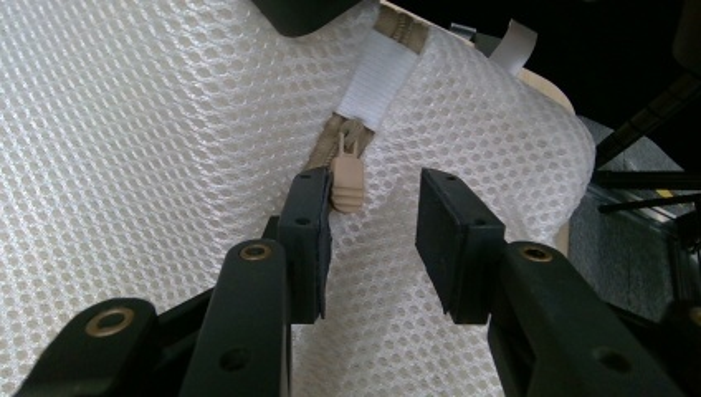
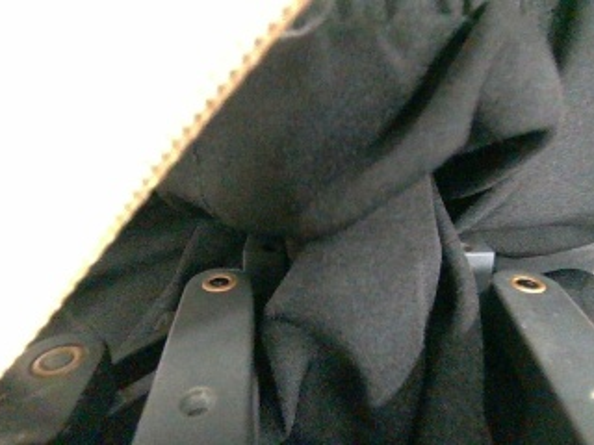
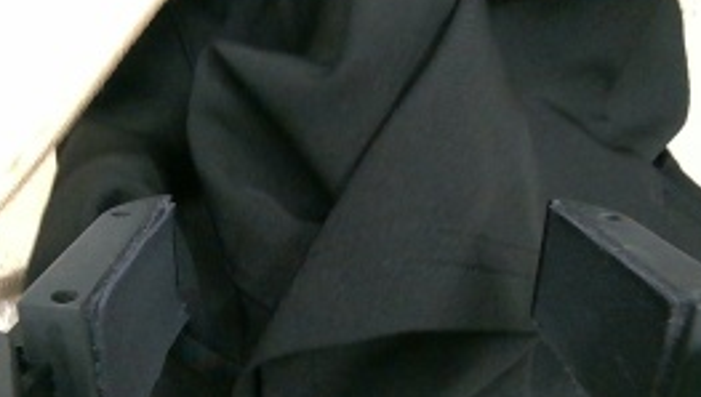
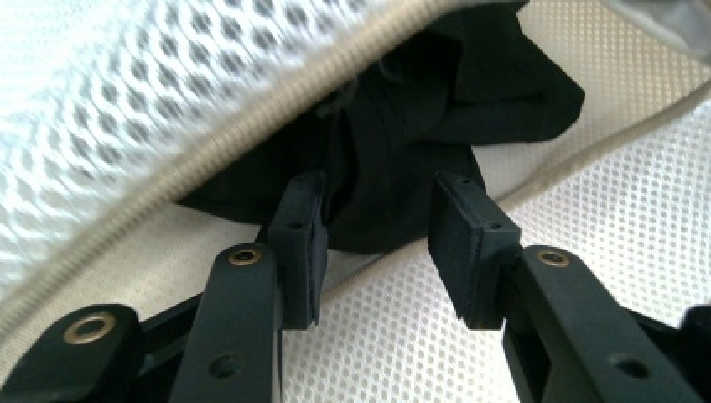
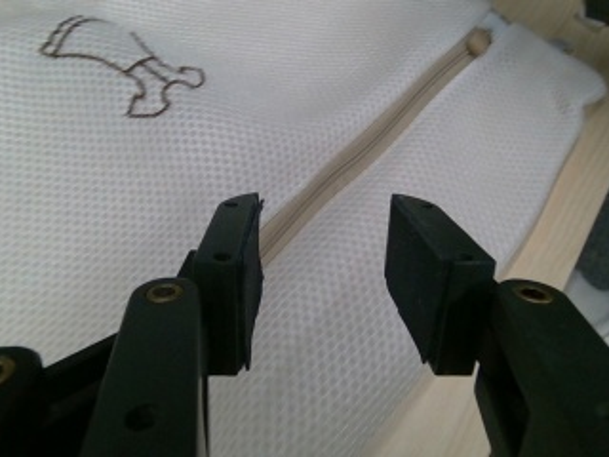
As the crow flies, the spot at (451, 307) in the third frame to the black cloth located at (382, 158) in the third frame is 3.6 centimeters.
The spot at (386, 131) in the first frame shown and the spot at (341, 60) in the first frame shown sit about 3.4 centimeters from each other.
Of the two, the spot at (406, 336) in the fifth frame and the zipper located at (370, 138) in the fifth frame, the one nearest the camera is the spot at (406, 336) in the fifth frame.
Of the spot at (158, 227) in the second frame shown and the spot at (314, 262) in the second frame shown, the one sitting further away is the spot at (158, 227) in the second frame shown.
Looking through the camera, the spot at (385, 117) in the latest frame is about 22.4 centimeters away.
